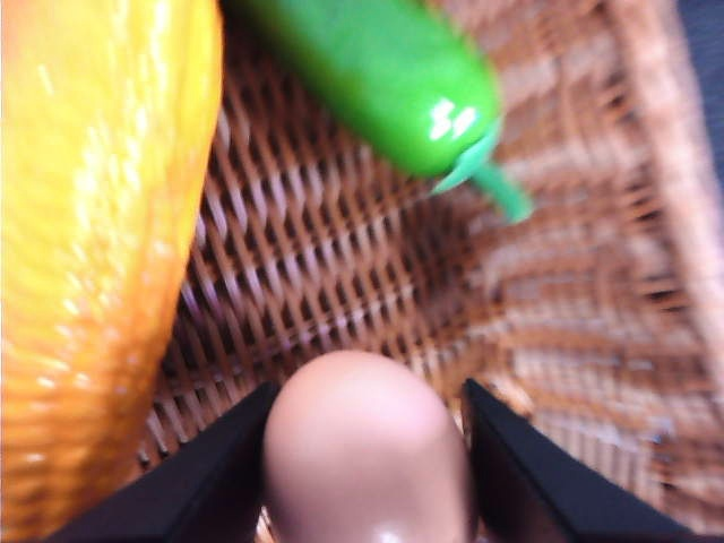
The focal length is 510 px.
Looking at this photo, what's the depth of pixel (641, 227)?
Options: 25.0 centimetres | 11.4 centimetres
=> 11.4 centimetres
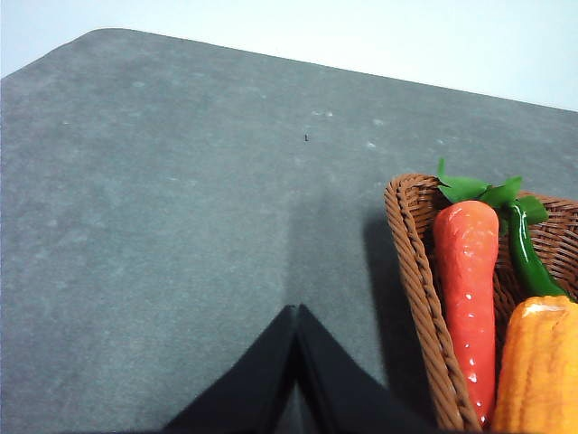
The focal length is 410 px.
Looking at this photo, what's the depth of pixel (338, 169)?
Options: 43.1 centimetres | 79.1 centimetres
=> 43.1 centimetres
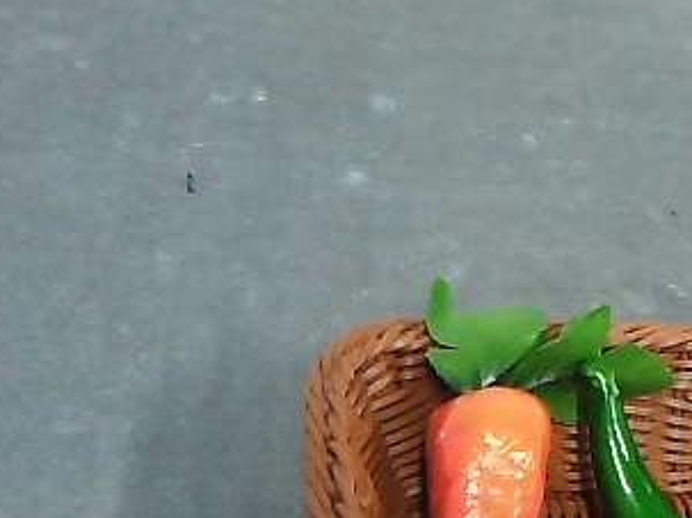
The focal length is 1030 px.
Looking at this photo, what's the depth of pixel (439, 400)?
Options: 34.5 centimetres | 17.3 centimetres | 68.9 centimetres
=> 34.5 centimetres
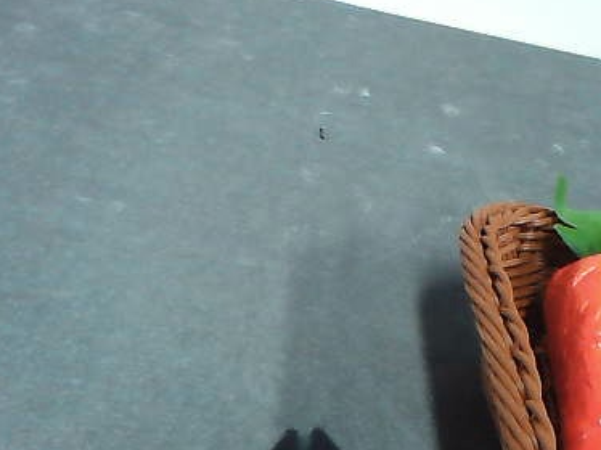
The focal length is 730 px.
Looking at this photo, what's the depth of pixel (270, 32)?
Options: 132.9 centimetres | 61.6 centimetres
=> 61.6 centimetres
